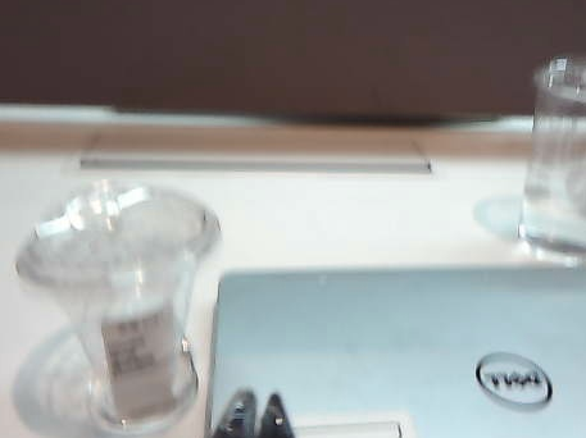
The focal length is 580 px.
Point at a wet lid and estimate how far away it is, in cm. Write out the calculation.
Position in the image: (110, 229)
Edges: (17, 259), (198, 203)
Apparent span = √((198 - 17)² + (259 - 203)²) = 189 px
True span ≈ 8.8 cm
Distance from the camera = focal length × true span / apparent span = 580 × 8.8 / 189 = 27.0 cm
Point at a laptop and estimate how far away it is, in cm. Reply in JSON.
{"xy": [544, 377], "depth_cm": 32.3}
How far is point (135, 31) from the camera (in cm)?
67.0
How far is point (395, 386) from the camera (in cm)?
31.0
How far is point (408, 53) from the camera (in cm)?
71.4
